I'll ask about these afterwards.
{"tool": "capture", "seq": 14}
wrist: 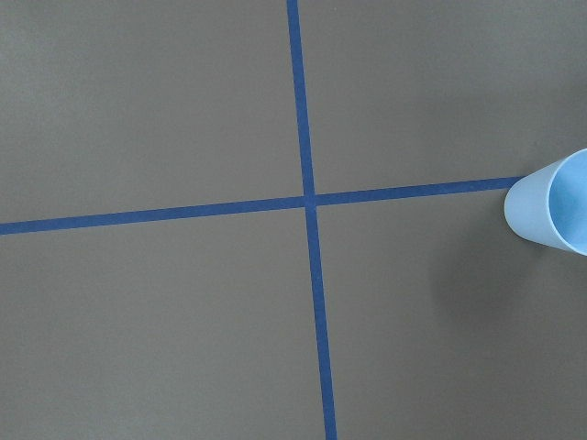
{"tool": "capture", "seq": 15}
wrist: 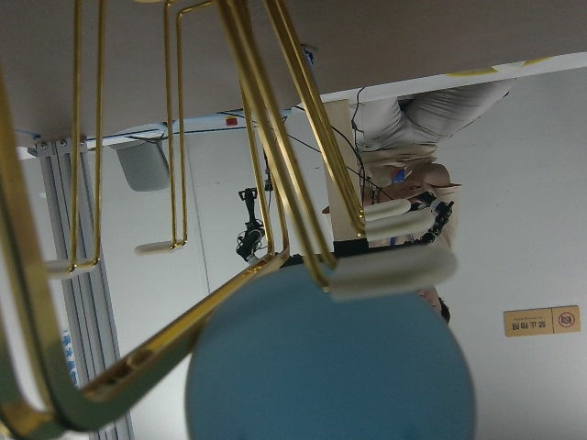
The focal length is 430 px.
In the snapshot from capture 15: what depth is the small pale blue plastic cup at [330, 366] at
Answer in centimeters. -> 12.1 cm
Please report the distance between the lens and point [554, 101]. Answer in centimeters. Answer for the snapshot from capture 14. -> 38.3 cm
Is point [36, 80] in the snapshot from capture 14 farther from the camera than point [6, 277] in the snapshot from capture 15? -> yes
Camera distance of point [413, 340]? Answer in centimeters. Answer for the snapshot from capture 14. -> 37.8 cm
